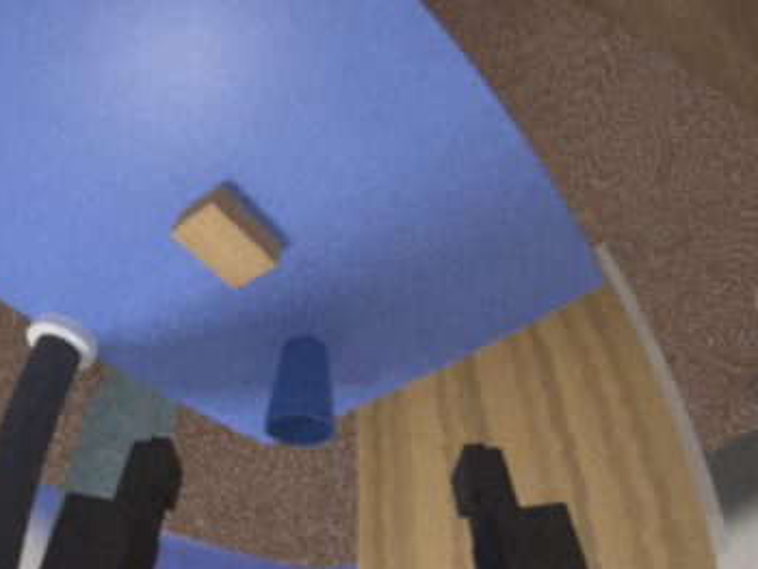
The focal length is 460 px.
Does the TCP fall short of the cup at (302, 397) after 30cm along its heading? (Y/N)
N
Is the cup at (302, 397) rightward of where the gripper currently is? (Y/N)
N
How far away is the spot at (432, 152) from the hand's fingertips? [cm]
Roughly 26.5cm
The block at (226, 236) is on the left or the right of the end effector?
Left
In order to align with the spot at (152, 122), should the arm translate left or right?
Left
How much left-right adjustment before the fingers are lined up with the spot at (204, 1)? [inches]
Left: 3.0in
